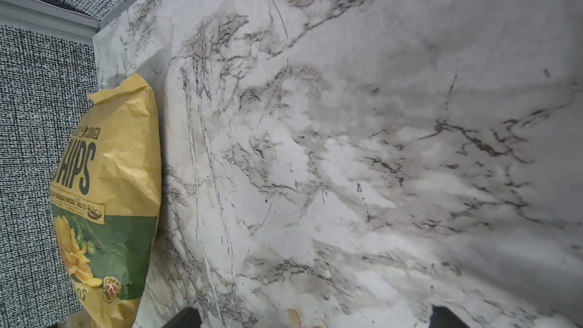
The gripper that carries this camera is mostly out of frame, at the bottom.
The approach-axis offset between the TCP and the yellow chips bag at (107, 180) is 16.7 centimetres.
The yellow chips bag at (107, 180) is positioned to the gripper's left.
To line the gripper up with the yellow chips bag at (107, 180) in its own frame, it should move 22.5 centimetres left and 2.2 centimetres down.
